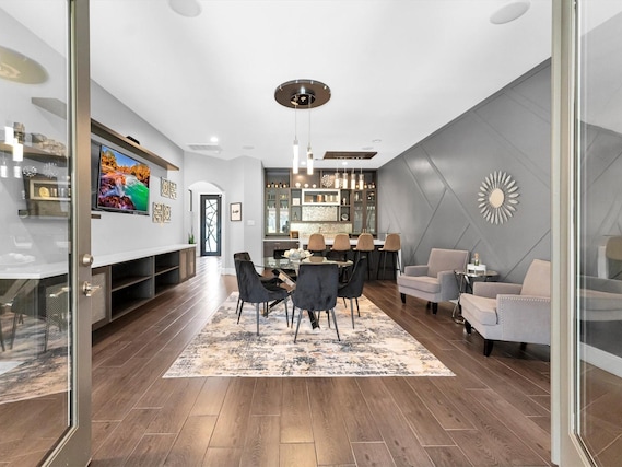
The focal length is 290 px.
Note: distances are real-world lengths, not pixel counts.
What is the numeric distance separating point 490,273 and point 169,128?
545 centimetres

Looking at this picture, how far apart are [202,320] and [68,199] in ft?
8.95

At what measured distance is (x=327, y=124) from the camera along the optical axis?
15.9 feet

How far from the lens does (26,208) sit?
118 cm

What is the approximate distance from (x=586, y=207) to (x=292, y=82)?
2969 mm

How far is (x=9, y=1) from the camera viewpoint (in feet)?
3.57

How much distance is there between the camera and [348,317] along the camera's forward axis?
3911 millimetres

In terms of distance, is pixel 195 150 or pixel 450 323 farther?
pixel 195 150

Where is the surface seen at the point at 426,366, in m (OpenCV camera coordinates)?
(1.00, 1.16, 2.57)

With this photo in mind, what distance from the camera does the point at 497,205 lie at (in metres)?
3.89

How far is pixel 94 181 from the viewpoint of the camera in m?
3.57

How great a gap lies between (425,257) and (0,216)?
6.01 m

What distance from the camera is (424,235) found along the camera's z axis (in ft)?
19.4

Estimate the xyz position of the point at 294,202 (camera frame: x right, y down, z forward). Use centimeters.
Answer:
(-50, -90, 849)

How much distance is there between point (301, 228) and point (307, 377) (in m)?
6.35

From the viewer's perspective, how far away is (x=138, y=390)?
208 centimetres

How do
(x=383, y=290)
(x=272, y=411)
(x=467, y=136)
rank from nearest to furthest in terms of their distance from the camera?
(x=272, y=411)
(x=467, y=136)
(x=383, y=290)

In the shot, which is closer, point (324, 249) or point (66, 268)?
point (66, 268)

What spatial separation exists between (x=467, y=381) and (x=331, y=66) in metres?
3.21

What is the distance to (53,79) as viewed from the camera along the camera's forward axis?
1263 mm

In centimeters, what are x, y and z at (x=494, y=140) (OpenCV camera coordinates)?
(240, -122, 394)

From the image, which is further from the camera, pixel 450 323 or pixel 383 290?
pixel 383 290

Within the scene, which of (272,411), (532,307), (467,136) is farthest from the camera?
(467,136)
